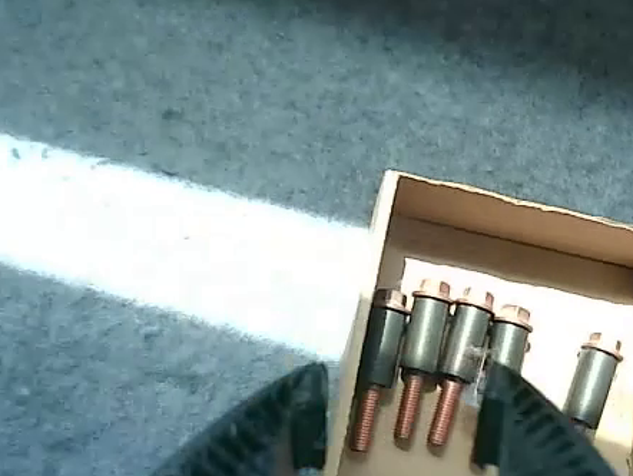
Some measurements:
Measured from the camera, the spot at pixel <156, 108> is 335 mm away.
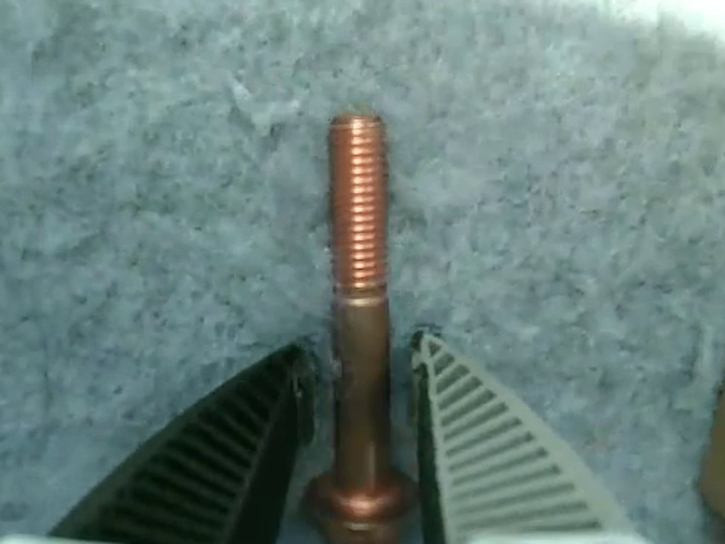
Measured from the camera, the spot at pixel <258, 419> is 104 mm away.
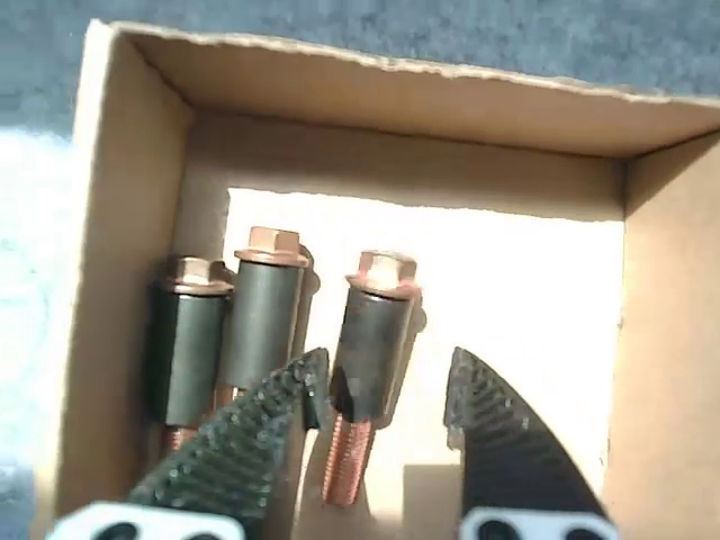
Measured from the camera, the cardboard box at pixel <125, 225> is 114 mm away.
